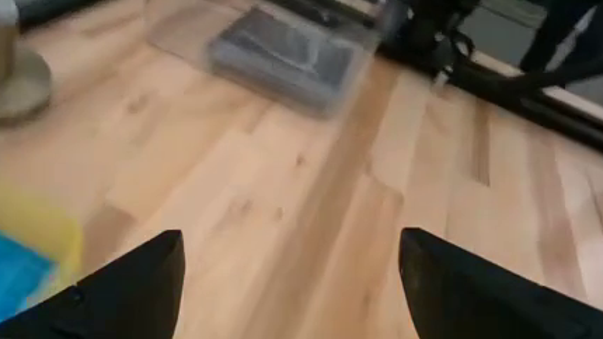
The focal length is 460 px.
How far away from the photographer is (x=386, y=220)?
16.13 inches

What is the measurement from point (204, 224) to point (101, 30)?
0.283m

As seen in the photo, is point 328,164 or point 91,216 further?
point 328,164

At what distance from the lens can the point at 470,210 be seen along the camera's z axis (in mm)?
465

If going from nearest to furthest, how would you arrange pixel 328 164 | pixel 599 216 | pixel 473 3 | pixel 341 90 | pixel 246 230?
pixel 246 230 < pixel 328 164 < pixel 341 90 < pixel 599 216 < pixel 473 3

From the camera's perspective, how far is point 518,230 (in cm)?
46.9

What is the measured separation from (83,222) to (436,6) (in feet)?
1.793

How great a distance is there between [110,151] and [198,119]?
96mm

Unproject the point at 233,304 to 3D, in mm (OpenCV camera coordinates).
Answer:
(-45, 89, 293)

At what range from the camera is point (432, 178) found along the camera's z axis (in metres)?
0.484

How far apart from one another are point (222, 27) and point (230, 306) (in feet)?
1.299

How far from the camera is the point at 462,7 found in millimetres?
635

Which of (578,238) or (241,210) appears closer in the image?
(241,210)

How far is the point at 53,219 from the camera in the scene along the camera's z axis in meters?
0.233

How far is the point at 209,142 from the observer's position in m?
0.403

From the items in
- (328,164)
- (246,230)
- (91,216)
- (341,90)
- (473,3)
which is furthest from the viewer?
(473,3)

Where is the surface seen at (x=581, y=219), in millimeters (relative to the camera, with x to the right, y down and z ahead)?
(303, 55, 526)

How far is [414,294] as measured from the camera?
10.0 cm

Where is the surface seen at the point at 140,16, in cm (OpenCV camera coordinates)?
(-19.4, -18.5, 53.0)

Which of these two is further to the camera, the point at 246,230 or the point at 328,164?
the point at 328,164

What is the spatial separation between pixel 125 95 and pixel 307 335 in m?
0.270

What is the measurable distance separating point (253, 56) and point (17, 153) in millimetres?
256

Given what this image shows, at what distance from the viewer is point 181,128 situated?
0.405 m
